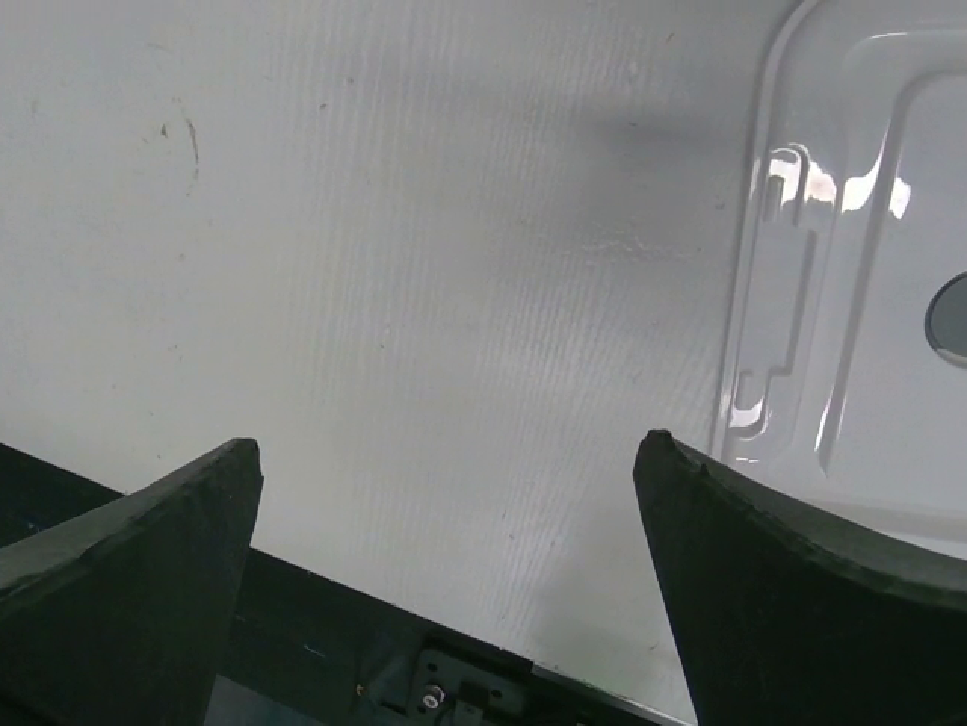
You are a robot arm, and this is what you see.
Estimate the left/right move needed to align the gripper with the lid at (929,303). No need to be exact. Say it as you would aloud. one hundred sixty-eight millimetres right
With 100 millimetres more along my pointing direction, would I still be short of the lid at (929,303)? no
